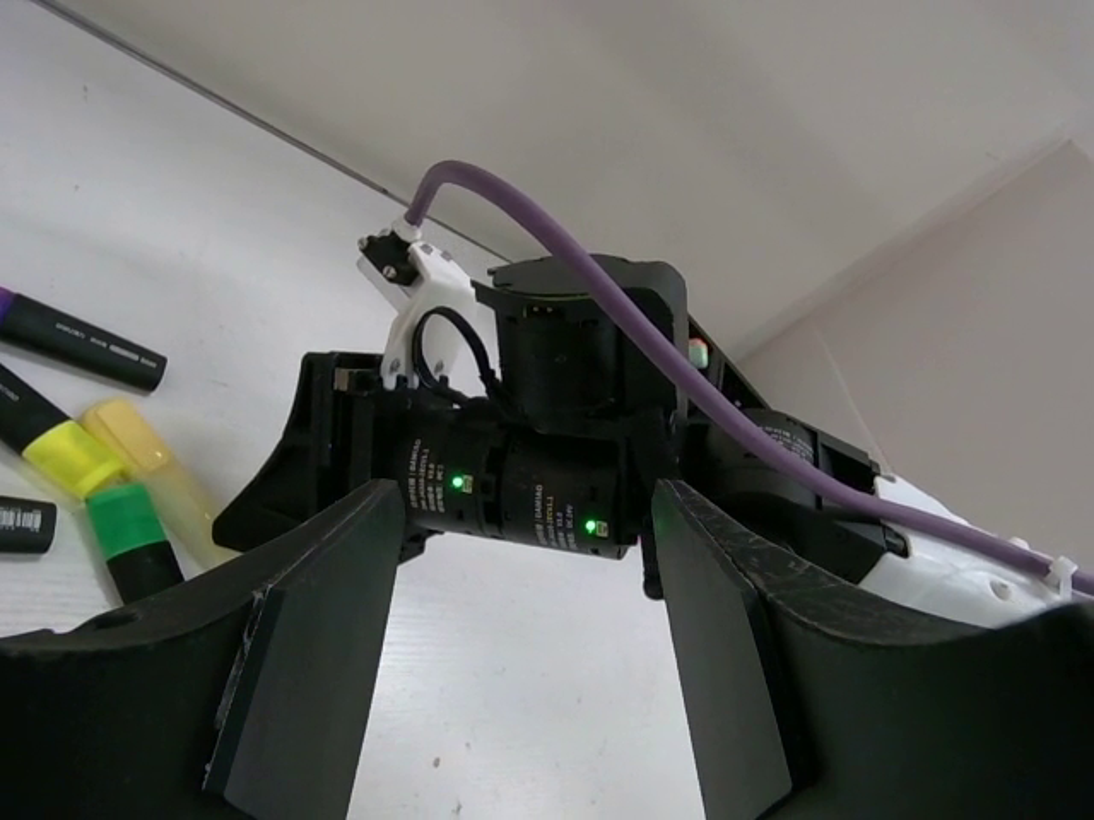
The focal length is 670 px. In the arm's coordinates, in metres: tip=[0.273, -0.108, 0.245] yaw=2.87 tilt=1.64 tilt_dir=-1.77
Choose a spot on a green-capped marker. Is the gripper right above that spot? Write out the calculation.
Green-capped marker: at (134, 545)
Where the gripper would land: (152, 760)
Error right in the picture ≈ -0.045 m
Error up in the picture ≈ 0.078 m
Picture right, in the arm's axes = (cos(yaw), sin(yaw)) = (cos(2.87), sin(2.87)) = (-0.963, 0.268)
Picture up, in the arm's axes = (-sin(yaw), cos(yaw)) = (-0.268, -0.963)
Move = error right · picture right + error up · picture up = -0.045 · (-0.963, 0.268) + 0.078 · (-0.268, -0.963) = (0.022, -0.087) m
Target = tip + move = (0.273, -0.108) + (0.022, -0.087) = (0.295, -0.195) m
Distance to move = √(0.022² + (-0.087)²) = 0.090 m
Lined up (within 0.02 m)? 0.090 ≥ 0.02, so no
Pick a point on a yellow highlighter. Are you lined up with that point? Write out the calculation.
Yellow highlighter: at (183, 504)
Where the gripper would land: (152, 760)
Error right in the picture ≈ -0.033 m, ignoring height (the point only appears right of the landing spot because of the viewpoint)
Error up in the picture ≈ 0.112 m
Picture right, in the arm's axes = (cos(yaw), sin(yaw)) = (cos(2.87), sin(2.87)) = (-0.963, 0.268)
Picture up, in the arm's axes = (-sin(yaw), cos(yaw)) = (-0.268, -0.963)
Move = error right · picture right + error up · picture up = -0.033 · (-0.963, 0.268) + 0.112 · (-0.268, -0.963) = (0.002, -0.117) m
Target = tip + move = (0.273, -0.108) + (0.002, -0.117) = (0.275, -0.225) m
Distance to move = √(0.002² + (-0.117)²) = 0.117 m
Lined up (within 0.02 m)? 0.117 ≥ 0.02, so no
